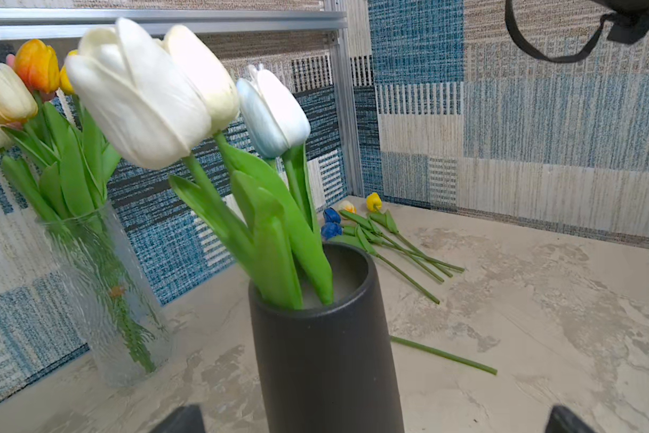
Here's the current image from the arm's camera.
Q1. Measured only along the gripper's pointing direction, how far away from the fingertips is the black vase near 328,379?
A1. 0.068 meters

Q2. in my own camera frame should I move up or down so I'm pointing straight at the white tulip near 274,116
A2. up

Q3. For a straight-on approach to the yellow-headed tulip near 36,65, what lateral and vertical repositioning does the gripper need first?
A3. left: 0.314 meters, up: 0.058 meters

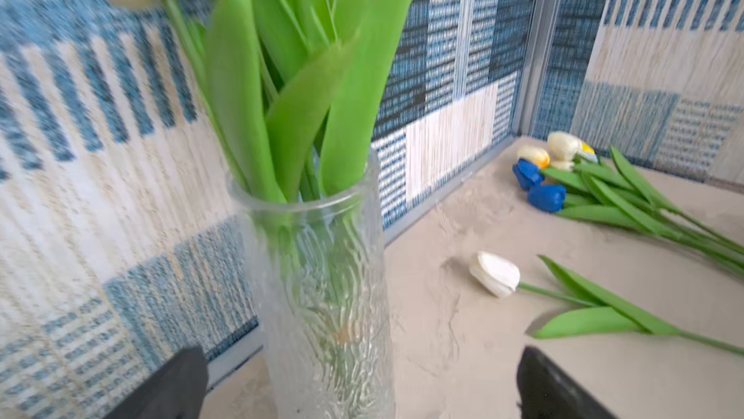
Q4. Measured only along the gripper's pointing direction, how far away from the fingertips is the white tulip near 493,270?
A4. 0.178 meters

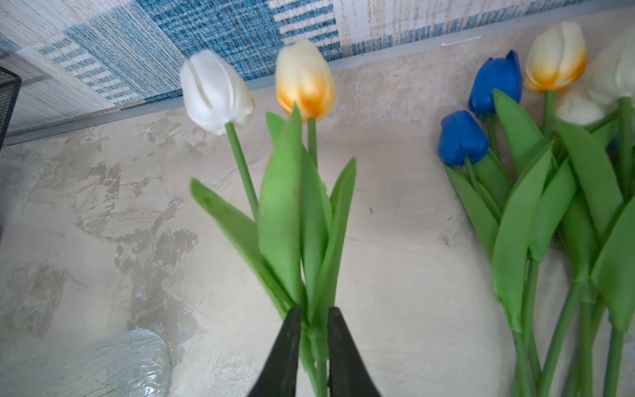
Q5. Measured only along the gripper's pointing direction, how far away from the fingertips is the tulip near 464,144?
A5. 0.107 meters

